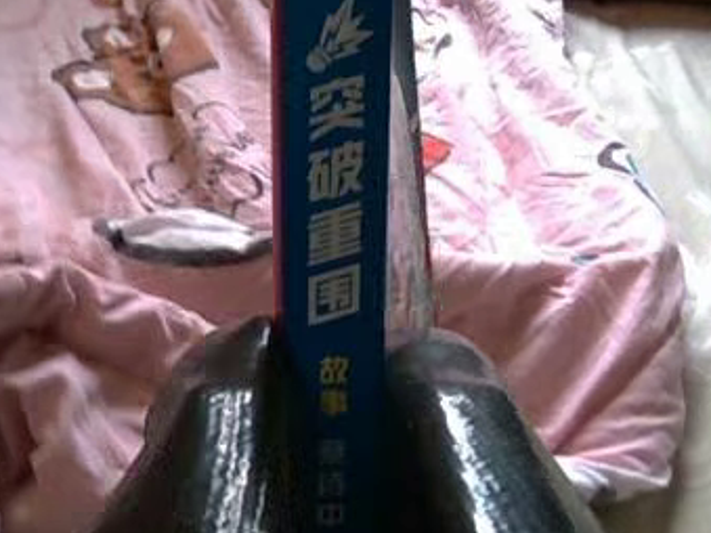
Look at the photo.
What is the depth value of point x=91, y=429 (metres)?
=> About 0.370 metres.
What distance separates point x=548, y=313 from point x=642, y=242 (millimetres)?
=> That's roughly 91 millimetres.
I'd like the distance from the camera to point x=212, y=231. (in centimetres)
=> About 45.0 centimetres from the camera.
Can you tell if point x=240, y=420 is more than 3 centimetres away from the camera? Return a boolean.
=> True
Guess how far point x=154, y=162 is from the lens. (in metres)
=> It's about 0.662 metres away.
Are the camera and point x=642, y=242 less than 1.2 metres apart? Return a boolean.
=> True
